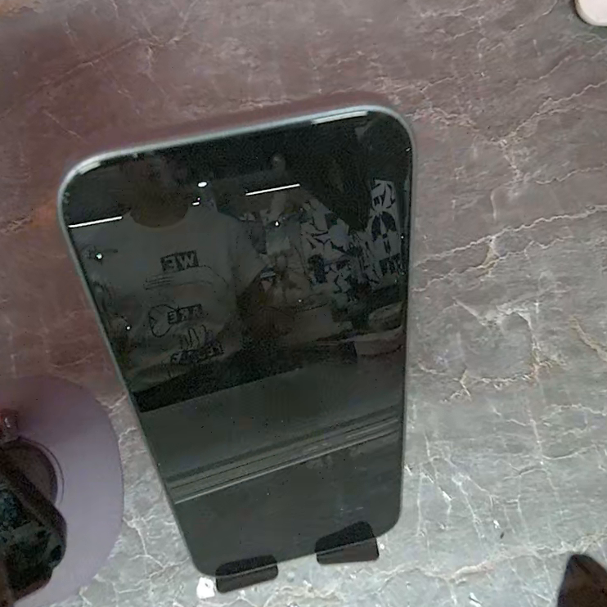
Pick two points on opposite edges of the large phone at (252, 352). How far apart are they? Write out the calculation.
Actual size: about 6.8 cm
Endpoints: (123, 378), (406, 322)
Size in pixels = sqrt((406 - 123)^2 + (378 - 322)^2) = 288 px
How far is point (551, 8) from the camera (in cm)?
26.8
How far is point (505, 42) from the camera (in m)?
0.264
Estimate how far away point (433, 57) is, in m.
0.261
